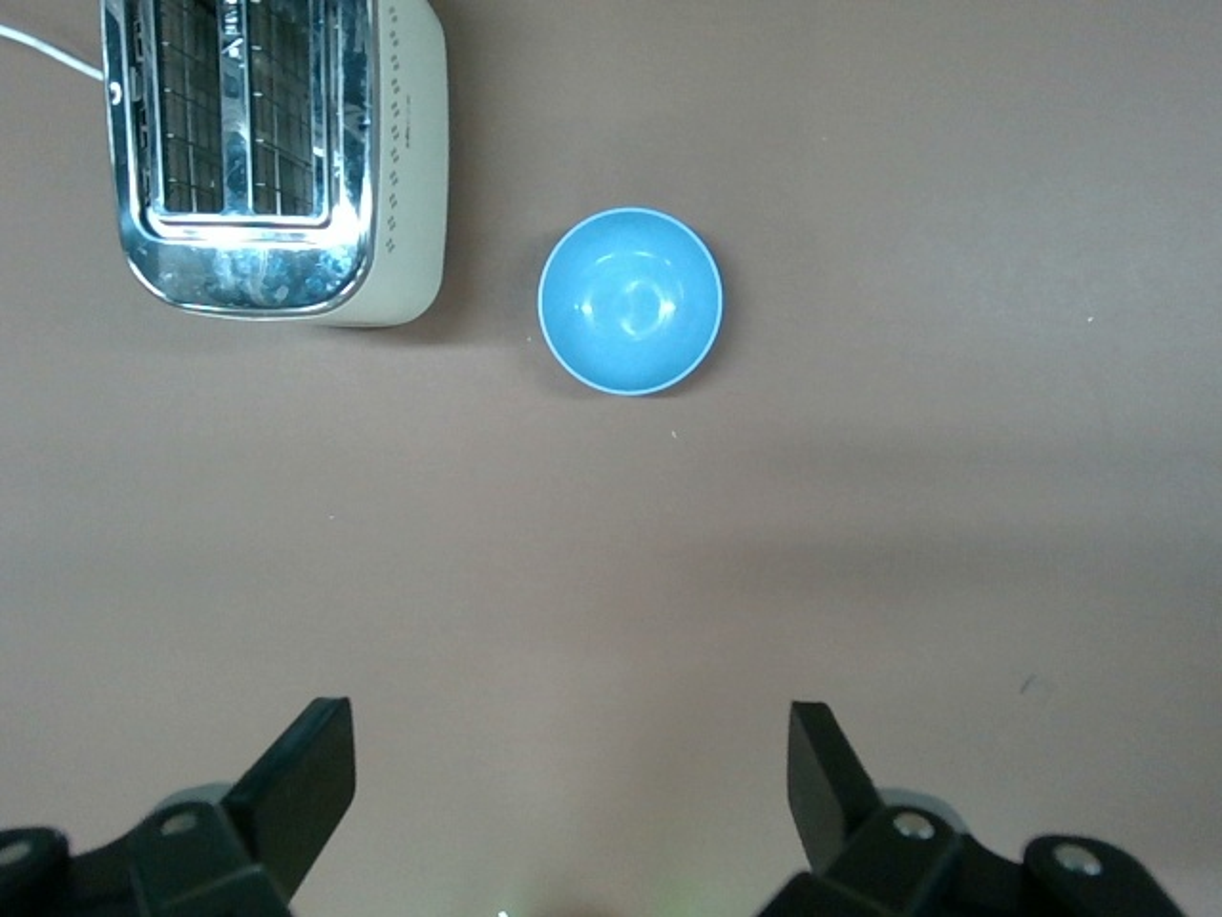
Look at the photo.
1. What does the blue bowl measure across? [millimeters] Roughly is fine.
136 mm
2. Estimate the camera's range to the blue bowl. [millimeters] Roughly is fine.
572 mm
